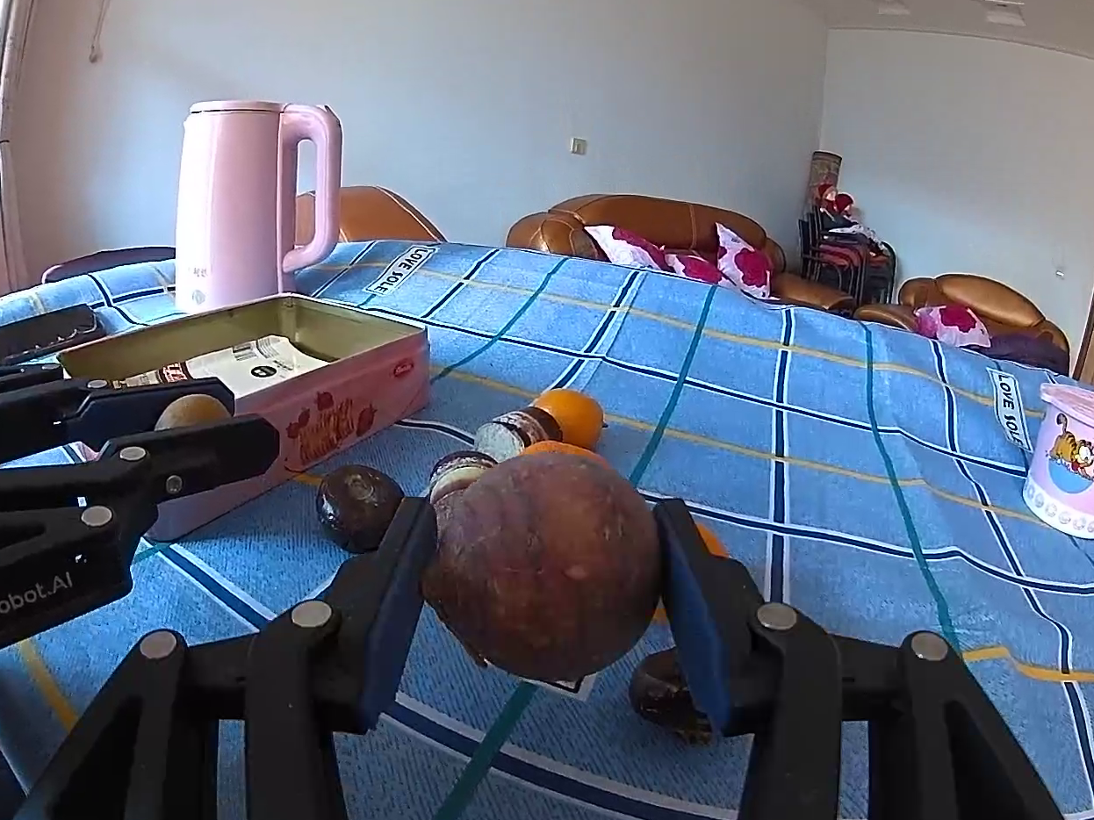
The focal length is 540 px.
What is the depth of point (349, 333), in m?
0.36
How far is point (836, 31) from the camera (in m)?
3.49
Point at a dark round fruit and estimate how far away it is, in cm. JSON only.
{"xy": [359, 500], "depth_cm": 19.7}
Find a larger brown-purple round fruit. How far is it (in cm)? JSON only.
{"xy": [544, 568], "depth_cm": 9.1}
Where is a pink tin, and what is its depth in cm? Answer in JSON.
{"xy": [374, 377], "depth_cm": 28.1}
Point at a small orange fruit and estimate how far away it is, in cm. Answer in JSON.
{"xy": [579, 417], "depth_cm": 28.3}
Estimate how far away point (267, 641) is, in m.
0.07
